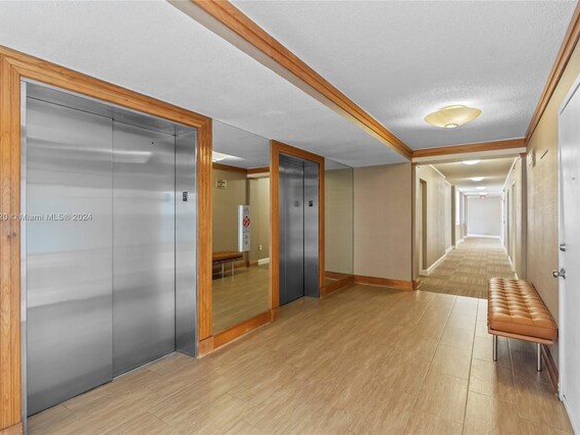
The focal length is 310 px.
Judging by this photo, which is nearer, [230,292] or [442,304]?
[230,292]

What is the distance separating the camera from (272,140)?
455cm

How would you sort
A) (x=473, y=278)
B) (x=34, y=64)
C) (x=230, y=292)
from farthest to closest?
(x=473, y=278)
(x=230, y=292)
(x=34, y=64)

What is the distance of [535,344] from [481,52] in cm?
337

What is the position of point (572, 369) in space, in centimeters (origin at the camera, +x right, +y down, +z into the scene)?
(205, 110, 229)

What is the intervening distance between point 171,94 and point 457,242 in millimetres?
15013

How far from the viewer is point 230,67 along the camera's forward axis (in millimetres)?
2306

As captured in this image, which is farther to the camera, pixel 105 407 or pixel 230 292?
pixel 230 292

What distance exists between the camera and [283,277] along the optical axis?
5171mm

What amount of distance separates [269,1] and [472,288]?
6592 mm

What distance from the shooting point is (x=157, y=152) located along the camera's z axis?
3336mm

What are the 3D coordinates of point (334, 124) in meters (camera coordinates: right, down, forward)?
(0.53, -1.11, 3.71)

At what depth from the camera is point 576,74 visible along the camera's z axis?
216 centimetres

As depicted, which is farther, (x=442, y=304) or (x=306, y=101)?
(x=442, y=304)

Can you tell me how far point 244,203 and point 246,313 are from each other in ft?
4.92

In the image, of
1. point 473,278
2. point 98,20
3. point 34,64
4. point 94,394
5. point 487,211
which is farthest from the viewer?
point 487,211

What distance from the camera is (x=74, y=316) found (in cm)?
264

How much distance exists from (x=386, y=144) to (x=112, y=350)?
441cm

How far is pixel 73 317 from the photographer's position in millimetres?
2630

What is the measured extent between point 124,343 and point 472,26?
3.89m

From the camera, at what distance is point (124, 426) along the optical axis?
7.44ft

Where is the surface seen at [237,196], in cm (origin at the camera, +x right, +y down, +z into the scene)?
(-72, -29, 425)

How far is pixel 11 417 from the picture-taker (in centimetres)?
203
